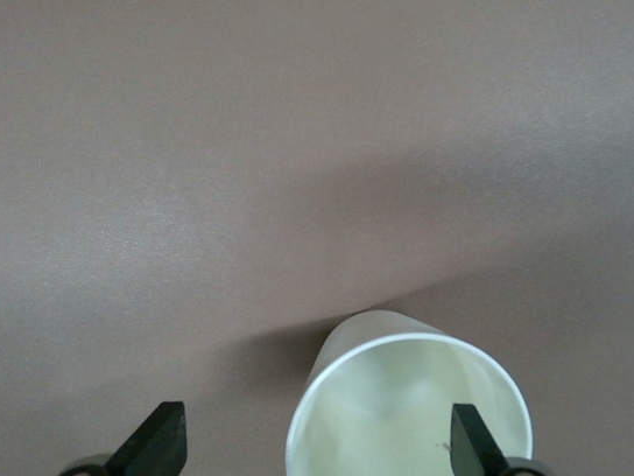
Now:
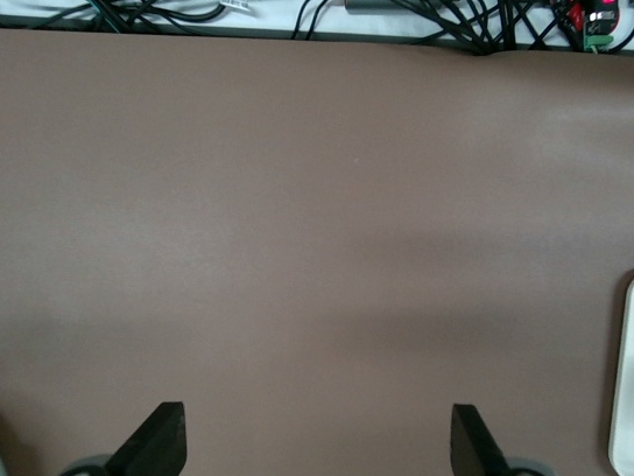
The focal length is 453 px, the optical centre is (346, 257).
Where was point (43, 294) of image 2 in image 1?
out of view
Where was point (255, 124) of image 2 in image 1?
out of view
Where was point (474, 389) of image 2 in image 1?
[492, 245]
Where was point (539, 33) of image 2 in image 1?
out of view
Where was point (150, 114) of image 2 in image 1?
out of view
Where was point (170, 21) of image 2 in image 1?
out of view
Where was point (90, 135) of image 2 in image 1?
out of view
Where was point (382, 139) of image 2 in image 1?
out of view
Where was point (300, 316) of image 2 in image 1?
[97, 189]
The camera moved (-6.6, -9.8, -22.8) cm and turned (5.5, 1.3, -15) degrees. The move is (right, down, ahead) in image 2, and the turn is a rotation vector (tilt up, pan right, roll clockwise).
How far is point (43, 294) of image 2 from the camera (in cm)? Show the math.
Same point in image 1: out of view, so can't triangulate
Depth by eye ~ 41.9 cm
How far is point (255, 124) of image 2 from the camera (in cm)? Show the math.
Same point in image 1: out of view, so can't triangulate
Depth by eye ~ 43.3 cm
